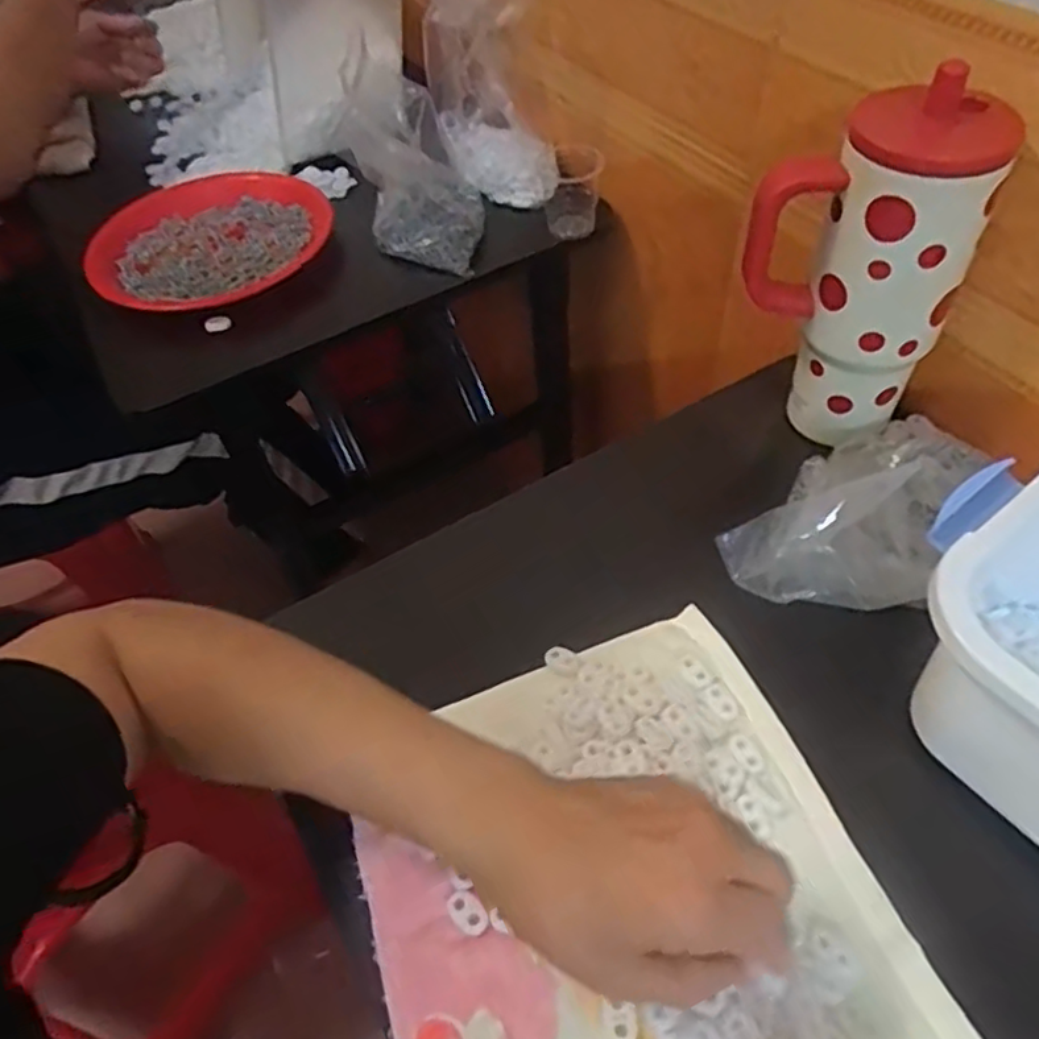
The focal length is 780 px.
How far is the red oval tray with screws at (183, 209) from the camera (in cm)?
79.8
